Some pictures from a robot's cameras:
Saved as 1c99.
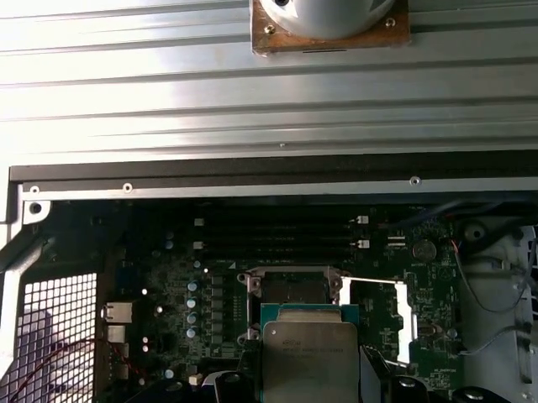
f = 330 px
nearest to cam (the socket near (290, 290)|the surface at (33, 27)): the socket near (290, 290)
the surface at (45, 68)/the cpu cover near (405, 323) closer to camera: the cpu cover near (405, 323)
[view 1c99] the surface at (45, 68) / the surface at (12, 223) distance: 0.27 meters
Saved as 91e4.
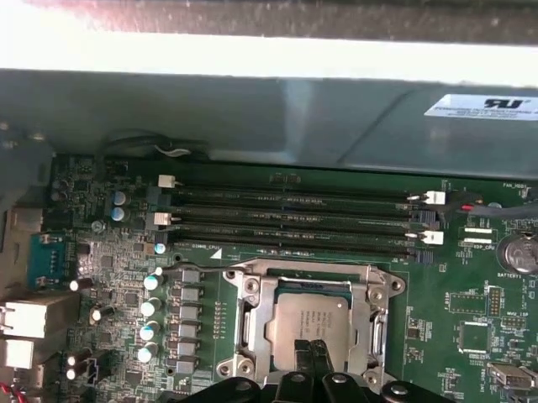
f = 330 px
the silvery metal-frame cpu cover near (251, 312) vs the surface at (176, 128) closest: the surface at (176, 128)
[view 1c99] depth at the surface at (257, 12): 0.34 meters
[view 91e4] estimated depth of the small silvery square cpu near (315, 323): 0.18 meters
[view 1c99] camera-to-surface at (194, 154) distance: 0.34 meters
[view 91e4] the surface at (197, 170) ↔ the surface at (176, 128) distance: 0.05 meters
